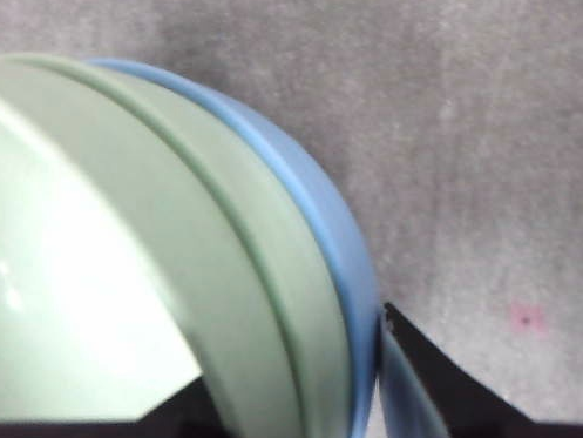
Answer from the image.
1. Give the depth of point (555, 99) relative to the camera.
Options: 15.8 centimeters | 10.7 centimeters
15.8 centimeters
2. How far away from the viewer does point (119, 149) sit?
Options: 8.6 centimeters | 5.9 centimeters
8.6 centimeters
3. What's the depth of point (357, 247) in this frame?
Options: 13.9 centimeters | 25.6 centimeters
13.9 centimeters
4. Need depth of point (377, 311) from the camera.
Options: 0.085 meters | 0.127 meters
0.127 meters
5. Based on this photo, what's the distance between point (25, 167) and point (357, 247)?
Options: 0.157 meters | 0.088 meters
0.088 meters
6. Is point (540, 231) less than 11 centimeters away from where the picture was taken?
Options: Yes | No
No
